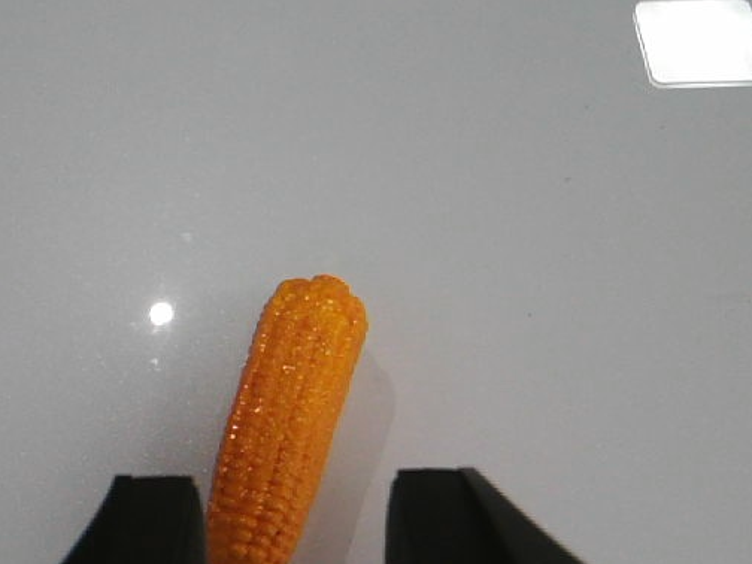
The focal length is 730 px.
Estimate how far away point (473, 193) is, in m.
0.385
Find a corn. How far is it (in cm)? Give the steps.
Pixel: (312, 326)
Endpoints: (226, 423), (328, 454)
Span in pixels = √((328 - 226)² + (454 - 423)²) = 107 px
Actual span ≈ 4.2 cm
Depth = focal length × actual span / span in pixels = 730 × 4.2 / 107 = 28.7 cm
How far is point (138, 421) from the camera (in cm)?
33.8
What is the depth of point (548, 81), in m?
0.419
